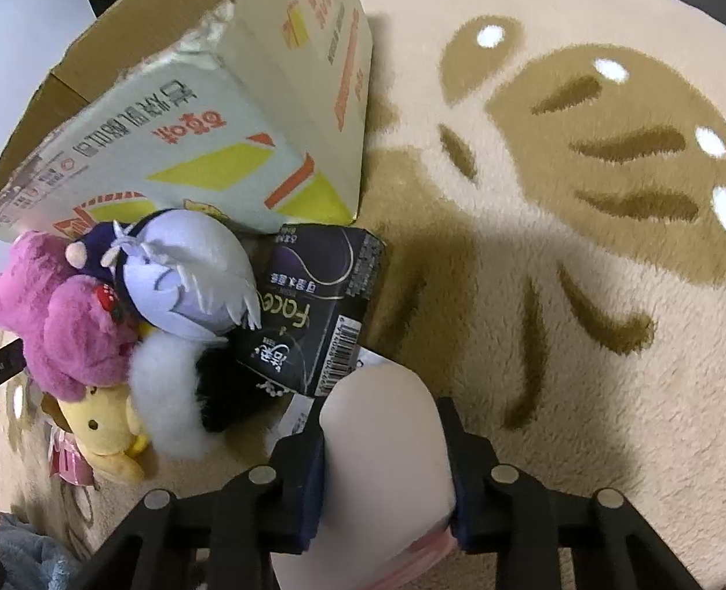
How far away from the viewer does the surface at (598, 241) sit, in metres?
Roughly 0.123 metres from the viewpoint.

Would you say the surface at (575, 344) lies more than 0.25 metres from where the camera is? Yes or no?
no

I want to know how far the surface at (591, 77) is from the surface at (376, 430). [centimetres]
Best guess: 20.7 centimetres.

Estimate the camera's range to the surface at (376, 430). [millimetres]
Somewhere near 85 millimetres.

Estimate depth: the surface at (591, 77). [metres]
About 0.142 metres.

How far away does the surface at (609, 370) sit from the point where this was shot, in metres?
Close to 0.110 metres.

